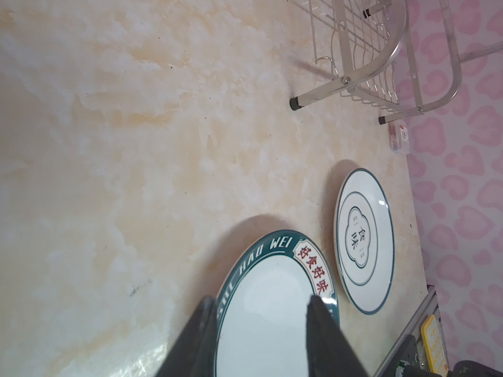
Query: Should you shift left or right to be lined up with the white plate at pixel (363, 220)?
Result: Right, as far as I can tell.
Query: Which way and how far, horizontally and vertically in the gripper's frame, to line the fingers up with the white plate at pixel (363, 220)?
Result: It's 17.6 cm to the right and 21.4 cm down in the gripper's frame.
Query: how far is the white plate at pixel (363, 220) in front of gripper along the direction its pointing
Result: About 30.3 cm, forward only.
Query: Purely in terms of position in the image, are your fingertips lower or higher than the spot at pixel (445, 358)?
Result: In the image, the fingertips appear higher than the spot at pixel (445, 358).
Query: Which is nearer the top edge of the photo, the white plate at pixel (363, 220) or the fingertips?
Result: The white plate at pixel (363, 220) is closer to the top edge than the fingertips.
